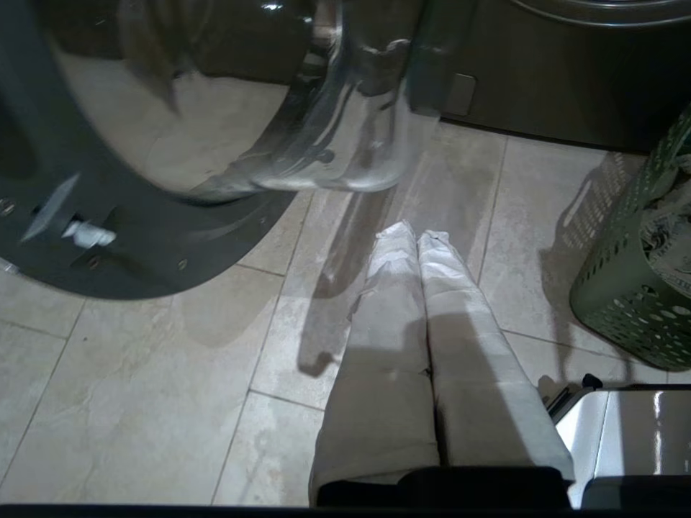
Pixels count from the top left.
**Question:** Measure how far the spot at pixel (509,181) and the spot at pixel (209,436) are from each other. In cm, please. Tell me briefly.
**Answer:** About 72 centimeters apart.

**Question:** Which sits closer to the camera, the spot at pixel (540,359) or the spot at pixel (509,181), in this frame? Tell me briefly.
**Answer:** The spot at pixel (540,359), I think.

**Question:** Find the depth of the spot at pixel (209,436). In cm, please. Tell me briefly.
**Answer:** Its depth is about 82 centimeters.

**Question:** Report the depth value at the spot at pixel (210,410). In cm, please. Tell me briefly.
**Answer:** 83 centimeters from the camera.

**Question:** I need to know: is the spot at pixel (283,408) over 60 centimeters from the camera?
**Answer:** yes

